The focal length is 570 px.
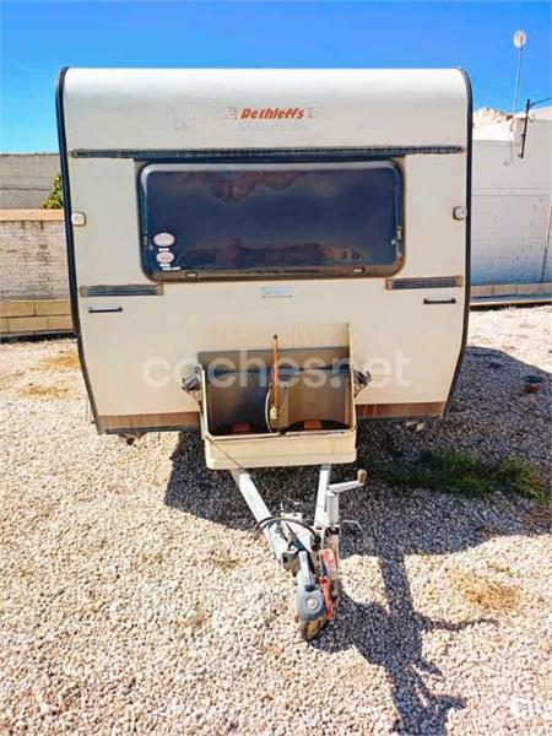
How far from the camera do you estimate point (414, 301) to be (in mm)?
3998

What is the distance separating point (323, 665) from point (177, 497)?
198cm

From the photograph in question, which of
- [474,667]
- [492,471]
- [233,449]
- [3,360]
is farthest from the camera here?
[3,360]

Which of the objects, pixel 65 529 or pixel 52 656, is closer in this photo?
pixel 52 656

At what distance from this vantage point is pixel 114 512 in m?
4.30

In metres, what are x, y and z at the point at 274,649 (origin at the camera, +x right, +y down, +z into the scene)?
(-0.01, 1.45, 2.95)

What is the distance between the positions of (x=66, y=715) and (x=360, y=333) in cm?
279

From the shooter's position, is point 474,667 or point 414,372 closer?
point 474,667

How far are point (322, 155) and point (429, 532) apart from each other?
8.67 ft

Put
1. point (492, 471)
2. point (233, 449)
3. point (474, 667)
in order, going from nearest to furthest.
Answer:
1. point (474, 667)
2. point (233, 449)
3. point (492, 471)

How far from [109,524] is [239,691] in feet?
5.87

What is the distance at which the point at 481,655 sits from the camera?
290 cm

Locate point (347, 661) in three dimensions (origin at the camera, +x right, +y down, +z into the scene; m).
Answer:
(0.36, 1.47, 2.87)

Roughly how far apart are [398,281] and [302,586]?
222 cm

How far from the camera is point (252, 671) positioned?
282cm

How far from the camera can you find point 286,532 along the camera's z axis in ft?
9.78

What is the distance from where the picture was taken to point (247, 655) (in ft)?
9.58

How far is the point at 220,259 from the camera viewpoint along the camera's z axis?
3.86 metres

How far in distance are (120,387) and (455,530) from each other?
8.35 feet

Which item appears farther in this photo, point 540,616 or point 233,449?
point 233,449

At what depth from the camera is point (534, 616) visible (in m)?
3.15

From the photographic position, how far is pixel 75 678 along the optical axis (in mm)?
2791

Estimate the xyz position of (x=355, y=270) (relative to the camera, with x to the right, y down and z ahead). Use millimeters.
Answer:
(540, -666, 3922)
